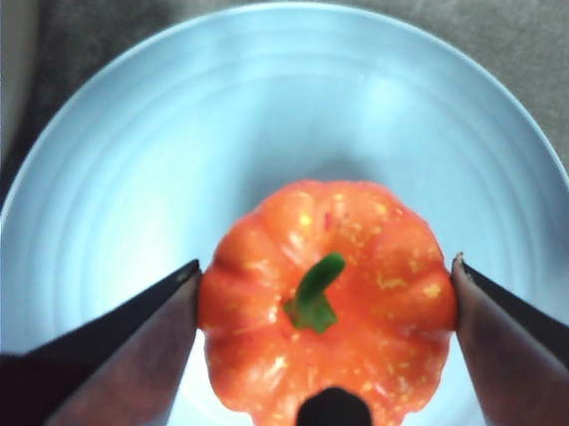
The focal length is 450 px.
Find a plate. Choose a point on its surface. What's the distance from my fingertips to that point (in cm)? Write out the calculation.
Where the fingertips would meet: pixel (326, 272), depth ≈ 13.4 cm
Plate: pixel (242, 102), depth ≈ 17.1 cm
Forward = object depth - fingertip depth = 17.1 - 13.4 = 3.7 cm
Right of the fingertips ≈ -3.2 cm
Down from the fingertips ≈ -5.8 cm
Straight-line distance = sqrt(forward^2 + right^2 + down^2) = sqrt(3.7^2 + (-3.2)^2 + (-5.8)^2) = 7.6 cm
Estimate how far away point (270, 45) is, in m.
0.162
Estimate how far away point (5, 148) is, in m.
0.143
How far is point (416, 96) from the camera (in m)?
0.171
